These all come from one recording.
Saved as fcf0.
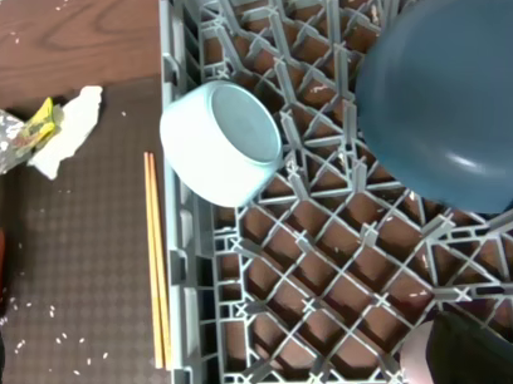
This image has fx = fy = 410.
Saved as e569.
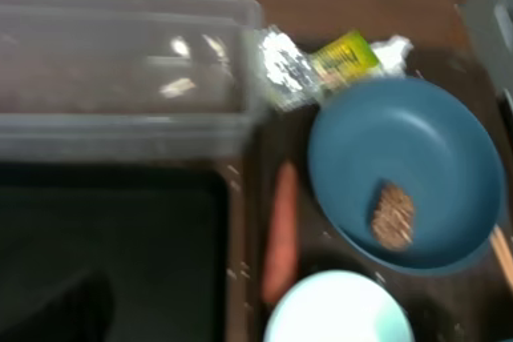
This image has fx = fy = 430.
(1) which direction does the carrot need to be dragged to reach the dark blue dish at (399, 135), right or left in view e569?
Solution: right
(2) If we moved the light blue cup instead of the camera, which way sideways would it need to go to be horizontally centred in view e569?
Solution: left
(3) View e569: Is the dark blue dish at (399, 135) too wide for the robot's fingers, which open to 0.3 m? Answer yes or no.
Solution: no
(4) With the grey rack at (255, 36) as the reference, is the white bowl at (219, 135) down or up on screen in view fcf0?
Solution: down
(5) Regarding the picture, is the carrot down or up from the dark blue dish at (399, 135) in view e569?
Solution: down
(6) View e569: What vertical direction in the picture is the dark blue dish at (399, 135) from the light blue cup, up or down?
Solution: up
